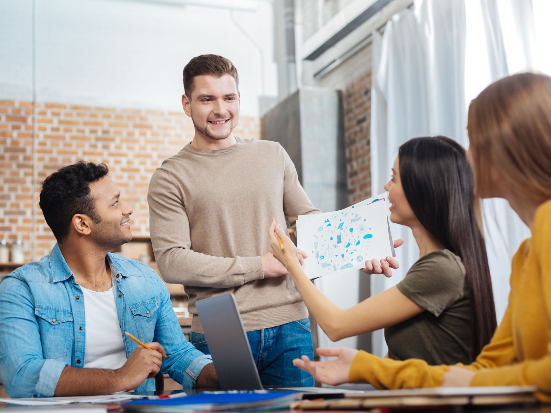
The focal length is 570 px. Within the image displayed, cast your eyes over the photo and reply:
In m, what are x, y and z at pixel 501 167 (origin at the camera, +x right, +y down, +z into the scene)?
(0.39, -0.07, 1.00)

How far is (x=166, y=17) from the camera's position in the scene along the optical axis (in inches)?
247

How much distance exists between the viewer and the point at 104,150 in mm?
5897

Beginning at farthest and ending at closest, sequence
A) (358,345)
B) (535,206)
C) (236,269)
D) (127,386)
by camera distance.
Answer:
(358,345)
(236,269)
(127,386)
(535,206)

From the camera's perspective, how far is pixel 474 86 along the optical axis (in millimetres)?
3728

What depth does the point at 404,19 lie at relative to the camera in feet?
14.9

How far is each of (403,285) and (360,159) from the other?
4.03 m

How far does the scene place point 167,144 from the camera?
6118 mm

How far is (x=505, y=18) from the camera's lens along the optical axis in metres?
3.49

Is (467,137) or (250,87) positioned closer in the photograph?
(467,137)

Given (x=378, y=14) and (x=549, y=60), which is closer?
(x=549, y=60)

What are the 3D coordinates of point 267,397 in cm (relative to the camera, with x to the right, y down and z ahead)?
(-2, 36, 109)

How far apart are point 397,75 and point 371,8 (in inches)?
29.3

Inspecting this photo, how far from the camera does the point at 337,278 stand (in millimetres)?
4764

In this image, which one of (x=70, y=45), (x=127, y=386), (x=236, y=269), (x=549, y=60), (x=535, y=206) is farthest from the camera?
(x=70, y=45)

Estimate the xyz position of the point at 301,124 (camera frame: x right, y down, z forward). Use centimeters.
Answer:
(24, -76, 536)

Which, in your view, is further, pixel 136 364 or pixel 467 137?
pixel 467 137

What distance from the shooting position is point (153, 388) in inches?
78.1

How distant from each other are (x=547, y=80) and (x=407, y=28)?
12.2ft

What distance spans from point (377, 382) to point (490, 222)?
2.49 m

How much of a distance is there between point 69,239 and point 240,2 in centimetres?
511

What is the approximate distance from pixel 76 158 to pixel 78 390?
15.0 ft

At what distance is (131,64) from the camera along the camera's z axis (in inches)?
240
